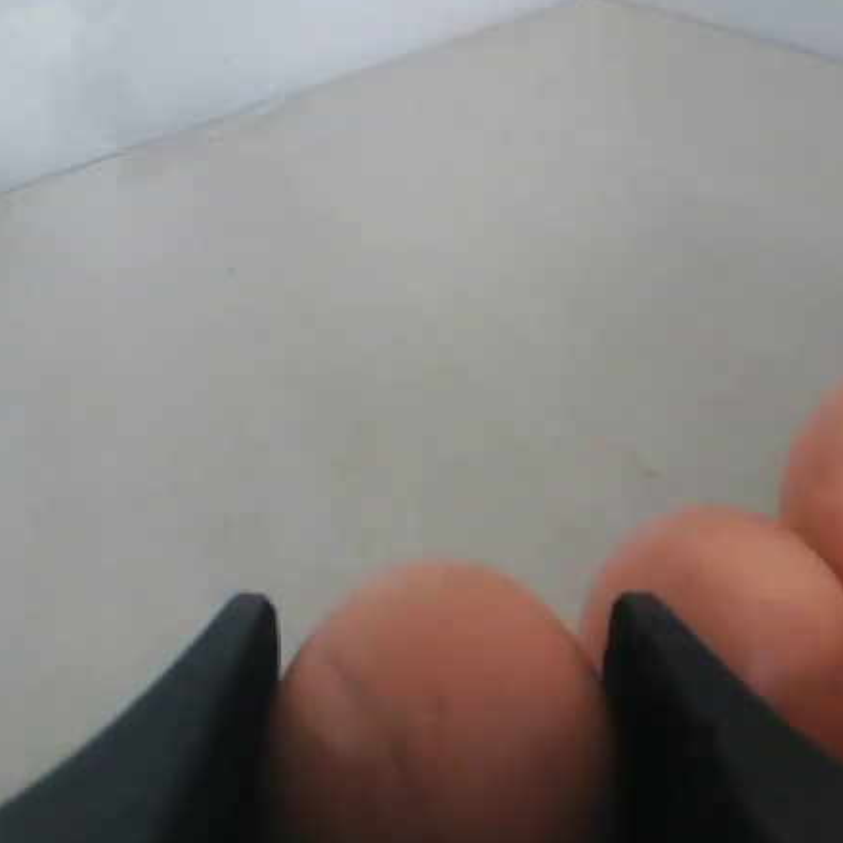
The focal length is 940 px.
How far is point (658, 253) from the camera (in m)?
0.347
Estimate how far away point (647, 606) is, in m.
0.113
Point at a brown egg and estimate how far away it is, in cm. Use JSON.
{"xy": [442, 746], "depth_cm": 8.9}
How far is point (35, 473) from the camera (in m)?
0.317
